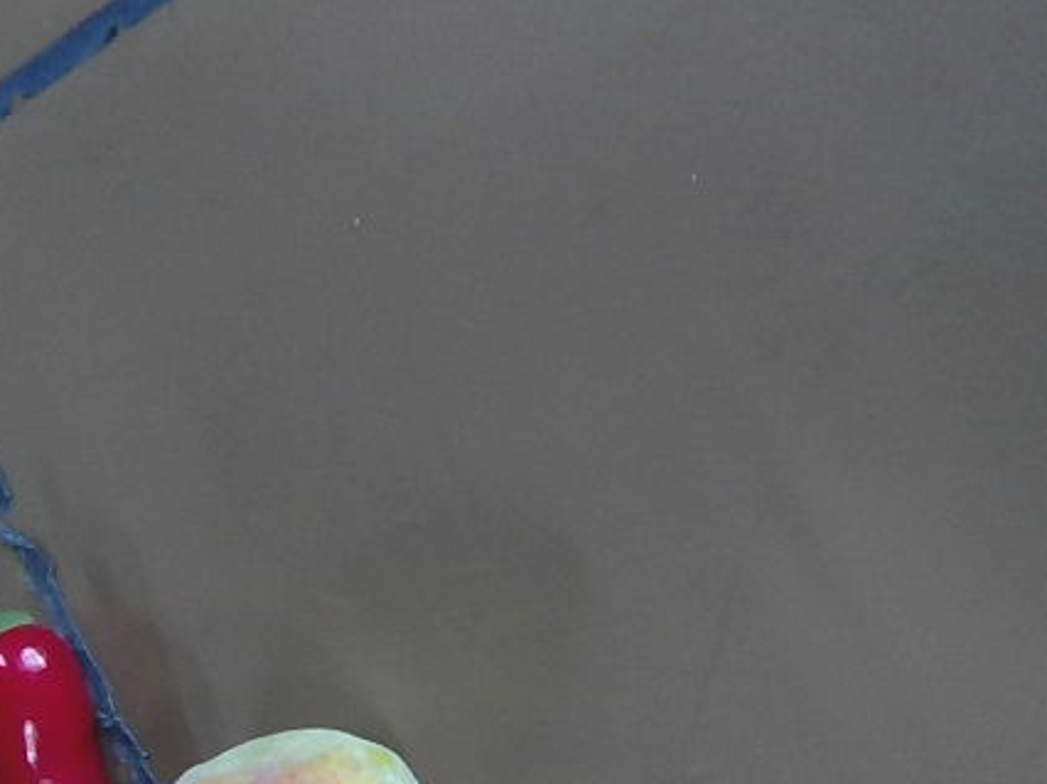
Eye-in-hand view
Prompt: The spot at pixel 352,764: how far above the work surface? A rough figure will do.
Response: 0.04 meters

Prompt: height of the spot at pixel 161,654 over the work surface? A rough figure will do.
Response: 0.00 meters

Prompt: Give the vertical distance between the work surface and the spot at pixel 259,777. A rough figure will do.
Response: 0.05 meters

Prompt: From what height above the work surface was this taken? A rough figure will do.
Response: 0.30 meters

